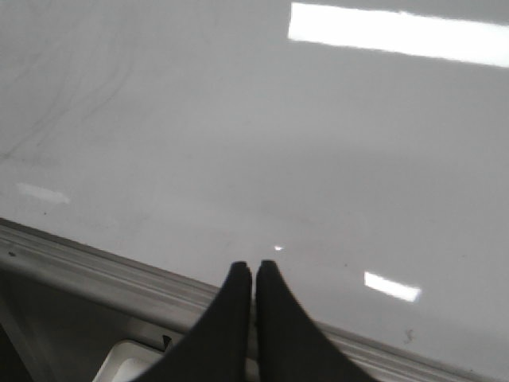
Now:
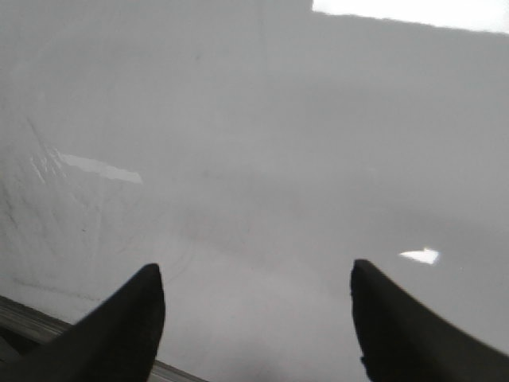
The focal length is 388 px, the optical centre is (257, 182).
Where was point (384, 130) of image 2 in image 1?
out of view
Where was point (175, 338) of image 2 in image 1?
[103, 200]
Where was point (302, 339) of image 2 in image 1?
[301, 180]
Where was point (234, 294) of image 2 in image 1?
[195, 123]
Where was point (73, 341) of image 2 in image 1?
on the gripper
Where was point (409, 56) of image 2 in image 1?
out of view
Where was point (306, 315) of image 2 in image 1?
[307, 142]
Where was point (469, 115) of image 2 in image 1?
out of view
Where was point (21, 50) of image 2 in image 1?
out of view
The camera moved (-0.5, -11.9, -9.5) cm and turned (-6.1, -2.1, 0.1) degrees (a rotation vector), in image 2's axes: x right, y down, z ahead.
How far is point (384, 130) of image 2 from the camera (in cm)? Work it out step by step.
In image 1: out of view, so can't triangulate
Depth ≈ 23.7 cm
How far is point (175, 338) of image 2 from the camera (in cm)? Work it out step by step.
In image 1: (103, 200)
Lens distortion: small
Corrected for the turn = (103, 200) rotated by (6.1, 2.1, -0.1) degrees = (119, 159)
Disparity in y = 159 − 338 = -179 px
Pixels from centre = 159 − 182 = -23 px
Depth = (focal length × move down − pixels from centre × move ahead) ÷ disparity = (388 × (-11.9) − (-23) × (-9.5)) ÷ (-179) = (-4617.2 − 218.5) ÷ (-179) = -4835.7 ÷ (-179) = 27.0 cm
